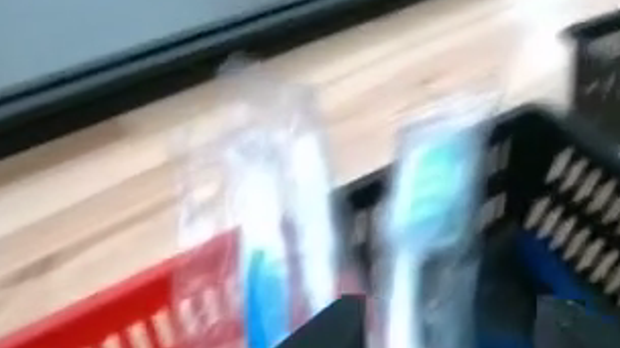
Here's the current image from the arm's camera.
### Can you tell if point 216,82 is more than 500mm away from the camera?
nope

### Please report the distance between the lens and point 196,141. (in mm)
307mm

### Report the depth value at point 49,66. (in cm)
187.3cm

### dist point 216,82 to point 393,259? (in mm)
205mm

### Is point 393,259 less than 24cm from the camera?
yep

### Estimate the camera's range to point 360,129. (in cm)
31.8cm

